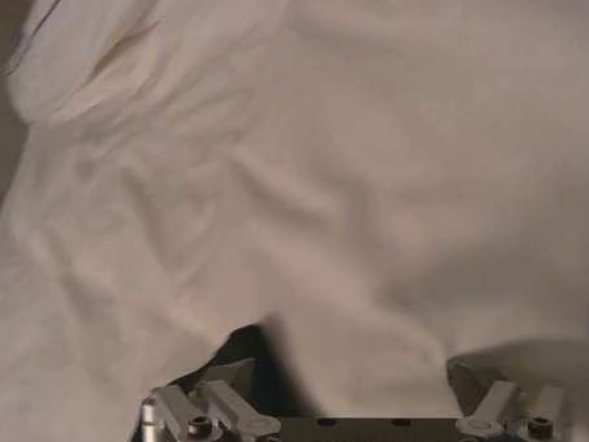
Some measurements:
From where the picture was taken, the spot at pixel (459, 284) is about 209 mm away.
The spot at pixel (294, 108) has a depth from the camera of 341 mm.
From the viewpoint of this photo, the spot at pixel (224, 286) is 350 mm away.
From where the picture was taken, the spot at pixel (548, 37) is about 211 mm away.
The spot at pixel (243, 13) sits 486 mm from the camera.
A straight line from the spot at pixel (548, 37) to the spot at pixel (575, 350) would be 129 mm long.
